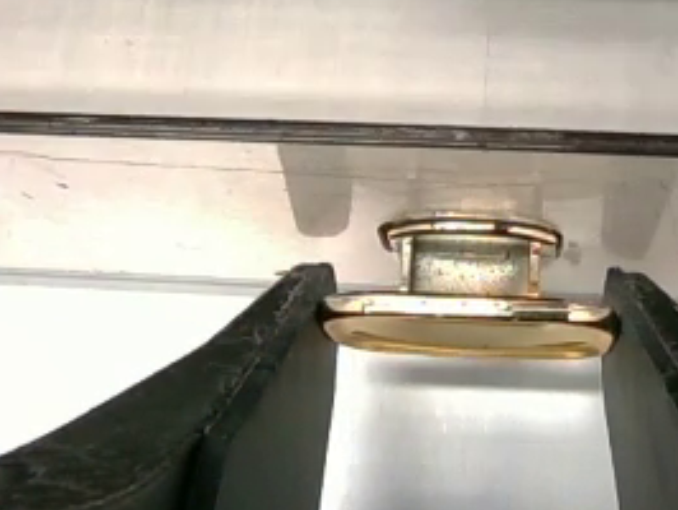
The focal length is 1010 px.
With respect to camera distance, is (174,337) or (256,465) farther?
(174,337)

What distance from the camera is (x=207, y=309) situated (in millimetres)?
186

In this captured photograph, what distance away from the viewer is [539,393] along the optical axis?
0.574 feet

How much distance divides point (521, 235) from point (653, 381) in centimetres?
4.6

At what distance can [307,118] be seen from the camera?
192mm

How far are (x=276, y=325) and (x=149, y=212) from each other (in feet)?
0.226

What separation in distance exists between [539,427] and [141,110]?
9.5 cm

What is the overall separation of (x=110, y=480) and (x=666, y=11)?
15.0 centimetres

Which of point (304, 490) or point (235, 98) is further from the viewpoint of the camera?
point (235, 98)

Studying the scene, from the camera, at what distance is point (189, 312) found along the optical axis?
0.186m

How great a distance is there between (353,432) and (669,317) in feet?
0.246

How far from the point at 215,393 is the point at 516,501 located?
3.46 inches

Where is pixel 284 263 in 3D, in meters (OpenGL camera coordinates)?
(-0.009, -0.001, -0.178)

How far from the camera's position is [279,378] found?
0.109 m

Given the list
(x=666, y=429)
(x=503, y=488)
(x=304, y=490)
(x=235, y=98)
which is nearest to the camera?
(x=666, y=429)

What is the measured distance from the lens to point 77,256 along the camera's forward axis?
0.613 ft

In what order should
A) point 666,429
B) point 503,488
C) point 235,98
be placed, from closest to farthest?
point 666,429 → point 503,488 → point 235,98

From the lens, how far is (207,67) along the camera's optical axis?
0.651 ft

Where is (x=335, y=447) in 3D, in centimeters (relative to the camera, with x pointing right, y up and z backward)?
(0.0, -3.3, -17.8)

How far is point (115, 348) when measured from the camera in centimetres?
18.8

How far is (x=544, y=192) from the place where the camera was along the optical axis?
170mm

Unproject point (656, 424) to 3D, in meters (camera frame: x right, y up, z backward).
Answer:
(0.033, -0.017, -0.102)
